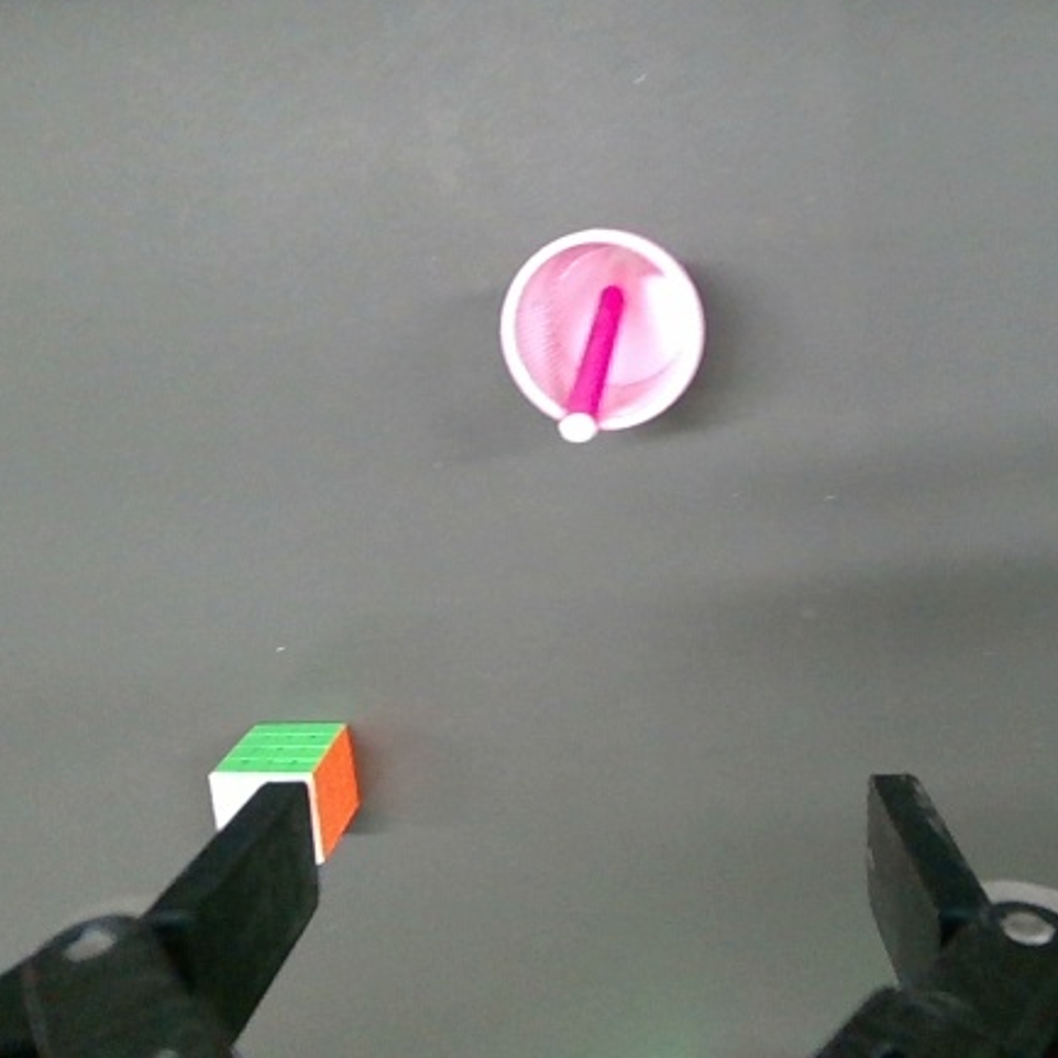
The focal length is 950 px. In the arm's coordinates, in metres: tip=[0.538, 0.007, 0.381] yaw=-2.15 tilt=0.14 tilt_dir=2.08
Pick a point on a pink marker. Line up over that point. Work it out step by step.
Pink marker: at (580, 423)
Spot straight below the gripper: (679, 451)
Offset right in the picture: about -0.039 m
Offset up in the picture: about 0.033 m
Picture right, in the arm's axes = (cos(yaw), sin(yaw)) = (cos(-2.15), sin(-2.15)) = (-0.547, -0.837)
Picture up, in the arm's axes = (-sin(yaw), cos(yaw)) = (0.837, -0.547)
Move = offset right * picture right + offset up * picture up = -0.039 * (-0.547, -0.837) + 0.033 * (0.837, -0.547) = (0.049, 0.015) m
Goal = tip + move = (0.538, 0.007) + (0.049, 0.015) = (0.587, 0.022) m
Length of the move = sqrt(0.049^2 + 0.015^2) = 0.051 m
Lined up already (within 0.02 m)? 0.051 >= 0.02, so no
